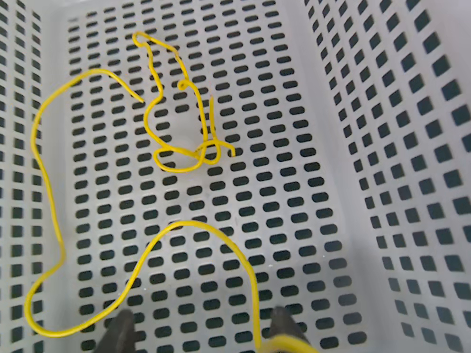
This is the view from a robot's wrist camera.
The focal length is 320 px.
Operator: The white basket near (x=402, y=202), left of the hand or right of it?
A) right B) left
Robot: A) right
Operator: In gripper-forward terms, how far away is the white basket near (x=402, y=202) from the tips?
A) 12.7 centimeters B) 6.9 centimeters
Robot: B) 6.9 centimeters
